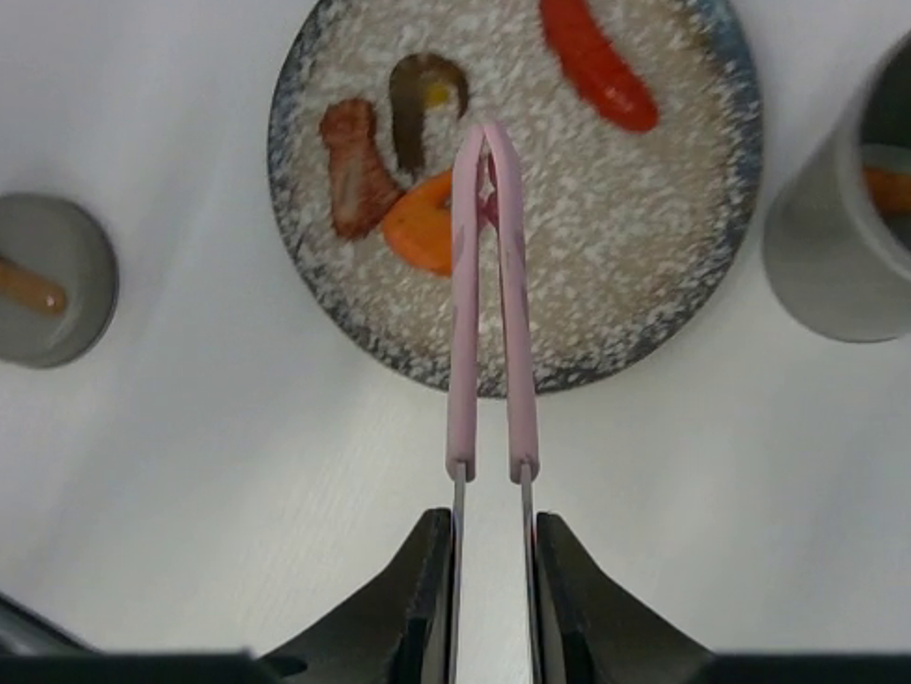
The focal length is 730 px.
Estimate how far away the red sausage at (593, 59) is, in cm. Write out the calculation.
True span ≈ 2.6 cm
Endpoints: (568, 77), (611, 47)
Span in pixels = √((611 - 568)² + (77 - 47)²) = 52 px
Distance = focal length · true span / span in pixels = 730 · 2.6 / 52 = 36.5 cm
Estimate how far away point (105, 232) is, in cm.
45.4
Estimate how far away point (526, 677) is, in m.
0.42
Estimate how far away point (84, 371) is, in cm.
46.0
